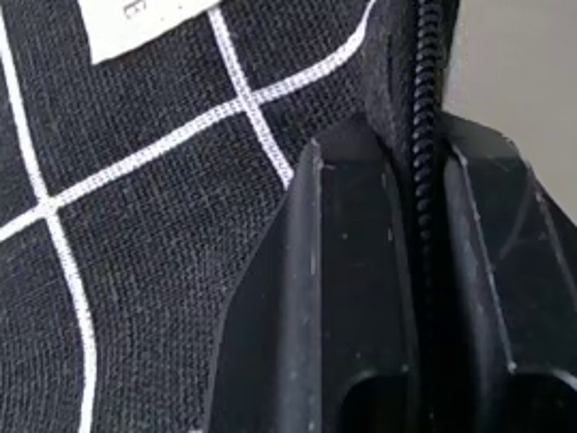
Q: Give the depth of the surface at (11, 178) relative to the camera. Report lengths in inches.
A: approximately 5.6 inches
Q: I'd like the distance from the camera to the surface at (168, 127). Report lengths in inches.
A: approximately 4.8 inches
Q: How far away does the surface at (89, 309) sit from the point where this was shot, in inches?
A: approximately 4.9 inches
